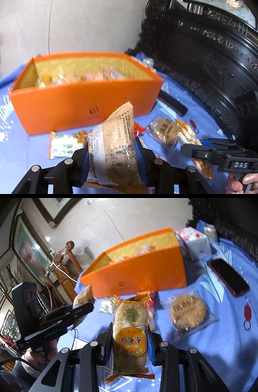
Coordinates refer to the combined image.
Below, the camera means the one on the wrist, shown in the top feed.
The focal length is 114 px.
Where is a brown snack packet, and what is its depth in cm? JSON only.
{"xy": [115, 147], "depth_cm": 9.4}
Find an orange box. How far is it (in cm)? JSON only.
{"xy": [85, 103], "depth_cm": 20.7}
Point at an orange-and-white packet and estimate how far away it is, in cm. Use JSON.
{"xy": [65, 144], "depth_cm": 19.7}
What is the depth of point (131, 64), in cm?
36.9
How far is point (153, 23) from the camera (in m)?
0.448
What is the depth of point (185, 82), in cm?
44.4
